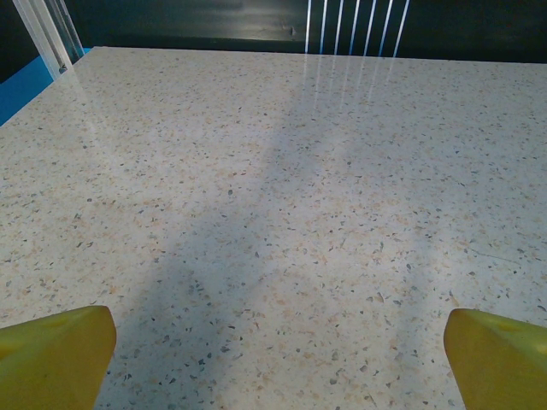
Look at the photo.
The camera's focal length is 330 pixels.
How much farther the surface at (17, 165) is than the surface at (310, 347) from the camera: ten centimetres.
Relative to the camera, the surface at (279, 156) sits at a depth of twenty-seven centimetres.
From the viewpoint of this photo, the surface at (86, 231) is twenty-two centimetres away.
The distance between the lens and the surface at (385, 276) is nineteen centimetres.
